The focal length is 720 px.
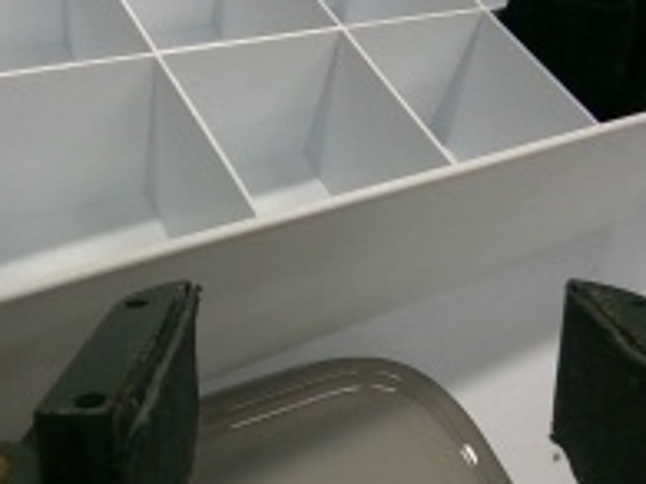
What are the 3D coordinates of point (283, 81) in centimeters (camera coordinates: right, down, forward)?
(-1.3, -5.1, 23.2)

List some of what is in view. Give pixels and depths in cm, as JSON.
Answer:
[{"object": "black sock", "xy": [604, 34], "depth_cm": 23.6}]

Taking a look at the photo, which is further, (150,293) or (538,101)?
(538,101)

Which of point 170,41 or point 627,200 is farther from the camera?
point 170,41

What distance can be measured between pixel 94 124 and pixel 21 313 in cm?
9.4

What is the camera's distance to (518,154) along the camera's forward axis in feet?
0.57

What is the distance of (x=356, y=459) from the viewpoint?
7.64 inches

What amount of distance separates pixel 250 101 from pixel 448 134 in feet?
0.30

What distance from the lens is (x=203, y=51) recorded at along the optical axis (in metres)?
0.21

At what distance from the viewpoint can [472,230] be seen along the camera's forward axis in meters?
0.20

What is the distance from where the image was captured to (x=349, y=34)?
225 millimetres

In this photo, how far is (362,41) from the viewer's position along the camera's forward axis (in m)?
0.24

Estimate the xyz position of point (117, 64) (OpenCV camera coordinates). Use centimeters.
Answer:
(-5.5, -4.7, 19.4)

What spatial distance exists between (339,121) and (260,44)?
0.127ft

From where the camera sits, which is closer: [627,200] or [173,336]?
[173,336]

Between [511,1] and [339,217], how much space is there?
142 millimetres

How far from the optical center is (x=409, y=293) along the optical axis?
223 mm

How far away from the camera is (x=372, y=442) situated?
0.20 meters
